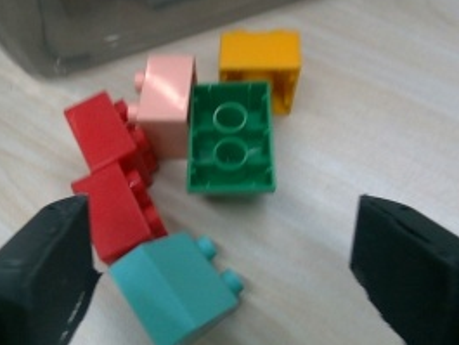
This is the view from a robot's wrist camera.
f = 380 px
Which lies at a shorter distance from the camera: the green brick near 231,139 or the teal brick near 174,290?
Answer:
the teal brick
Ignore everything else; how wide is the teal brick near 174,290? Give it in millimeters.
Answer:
30 mm
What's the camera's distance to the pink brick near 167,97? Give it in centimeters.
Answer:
14.6 cm
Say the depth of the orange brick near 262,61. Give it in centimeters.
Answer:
14.8 cm
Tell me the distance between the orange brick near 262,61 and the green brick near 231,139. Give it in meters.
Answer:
0.034 m
